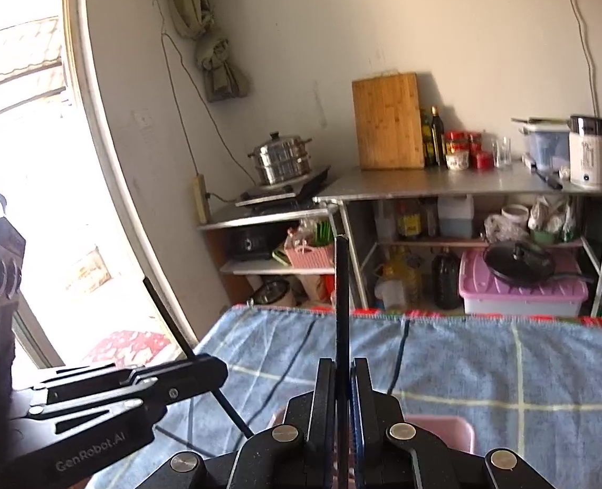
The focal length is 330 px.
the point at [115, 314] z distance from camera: 2.61 m.
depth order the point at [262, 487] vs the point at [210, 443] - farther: The point at [210, 443].
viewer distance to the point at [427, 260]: 1.51 m.
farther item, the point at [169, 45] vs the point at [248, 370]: The point at [169, 45].
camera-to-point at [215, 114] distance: 1.61 m.
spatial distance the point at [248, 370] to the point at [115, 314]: 2.72 m.
